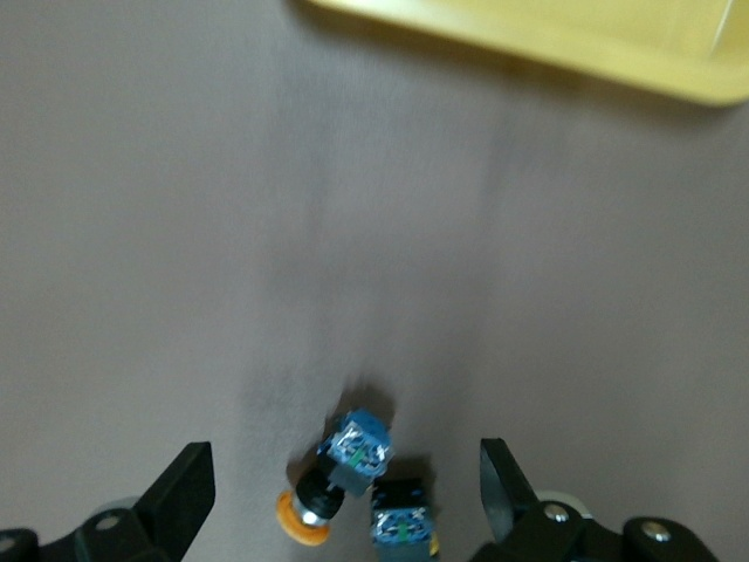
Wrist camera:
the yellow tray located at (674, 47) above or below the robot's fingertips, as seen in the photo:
Above.
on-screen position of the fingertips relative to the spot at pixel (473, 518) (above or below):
Above.
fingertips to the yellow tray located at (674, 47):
26 cm.
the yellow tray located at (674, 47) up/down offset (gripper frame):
18 cm up.
